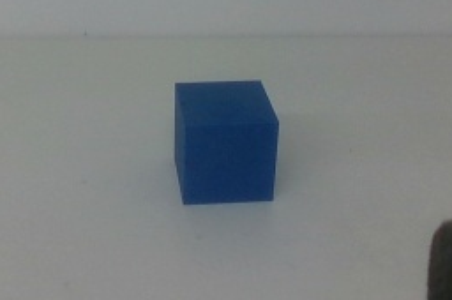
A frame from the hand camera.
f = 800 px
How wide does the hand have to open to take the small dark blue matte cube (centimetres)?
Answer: 5.3
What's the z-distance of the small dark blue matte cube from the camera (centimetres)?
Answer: 41.0
